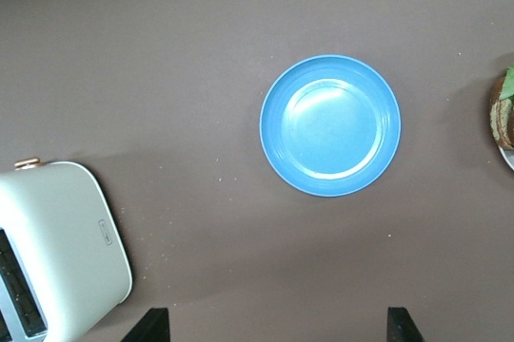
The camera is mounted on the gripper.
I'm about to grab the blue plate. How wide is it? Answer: 198 mm.
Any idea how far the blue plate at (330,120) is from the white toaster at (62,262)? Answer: 385 mm.
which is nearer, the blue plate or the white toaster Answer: The white toaster.
